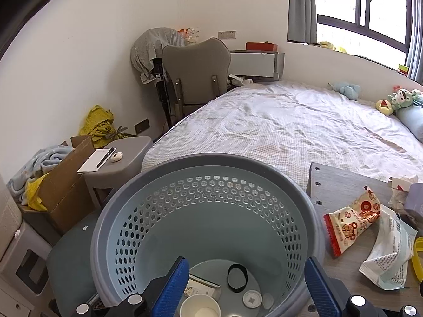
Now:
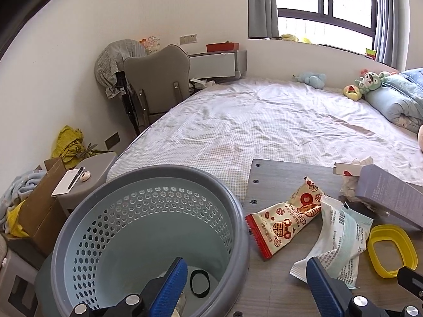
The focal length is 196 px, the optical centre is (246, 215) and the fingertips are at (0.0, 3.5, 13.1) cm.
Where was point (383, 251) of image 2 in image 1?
[422, 260]
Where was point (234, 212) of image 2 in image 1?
[310, 209]
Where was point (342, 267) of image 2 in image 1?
[397, 269]
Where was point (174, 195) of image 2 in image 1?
[232, 185]
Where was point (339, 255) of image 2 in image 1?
[398, 258]
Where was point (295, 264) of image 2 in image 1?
[363, 263]
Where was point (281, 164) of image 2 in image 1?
[337, 171]
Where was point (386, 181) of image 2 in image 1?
out of view
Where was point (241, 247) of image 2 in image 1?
[320, 244]
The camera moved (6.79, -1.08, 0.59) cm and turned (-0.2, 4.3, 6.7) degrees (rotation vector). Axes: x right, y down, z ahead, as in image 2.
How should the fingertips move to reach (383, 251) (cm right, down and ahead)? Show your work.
Same point in image 1: (422, 260)
Lens distortion: too large to triangulate
Depth ≈ 20.0 cm
Right of the camera ≈ 17.3 cm
Down from the camera ≈ 4.6 cm
Offset = (right, down, depth) - fingertips = (17.3, 4.6, 20.0) - (0.0, 3.5, 13.1) = (17.3, 1.1, 6.9) cm
Between the fingers? no
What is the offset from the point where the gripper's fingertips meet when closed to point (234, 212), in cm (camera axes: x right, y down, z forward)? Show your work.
Same point in image 1: (310, 209)
Lens distortion: small
Corrected for the turn = (310, 209) rotated by (0.2, -4.3, -6.7) degrees = (293, 202)
Shift in x = 293 - 234 = 59 px
Pixels from centre = 293 - 246 = 47 px
Depth = (focal length * move right - pixels from centre * move ahead) / shift = (196 * 6.79 - 47 * 0.59) / 59 = (1330.84 - 27.73) / 59 = 1303.11 / 59 = 22.1 cm
Right of the camera = (x - centre x) * depth / focal length = (234 - 246) * 22.1 / 196 = -1.4 cm
Down from the camera = (y - centre y) * depth / focal length = (212 - 215) * 22.1 / 196 = -0.3 cm
Offset = (right, down, depth) - fingertips = (-1.4, -0.3, 22.1) - (0.0, 3.5, 13.1) = (-1.4, -3.8, 9.0) cm
Between the fingers? no
